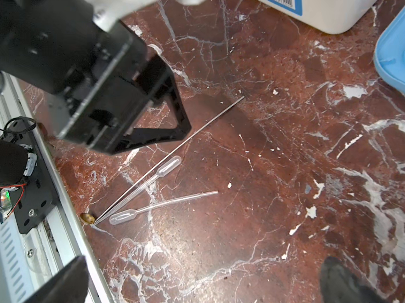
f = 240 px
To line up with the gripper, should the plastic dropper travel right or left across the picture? right
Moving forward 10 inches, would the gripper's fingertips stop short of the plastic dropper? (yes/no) no
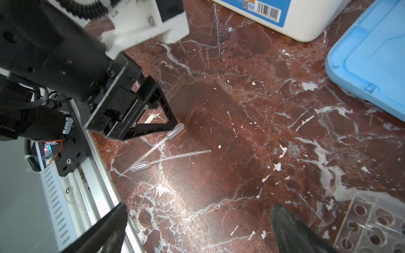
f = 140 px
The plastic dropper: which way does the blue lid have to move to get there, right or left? left
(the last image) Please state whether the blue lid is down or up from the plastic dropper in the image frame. up
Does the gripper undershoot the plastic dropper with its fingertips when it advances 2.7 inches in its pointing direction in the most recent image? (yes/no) yes
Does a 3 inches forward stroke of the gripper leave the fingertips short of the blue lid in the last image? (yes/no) yes
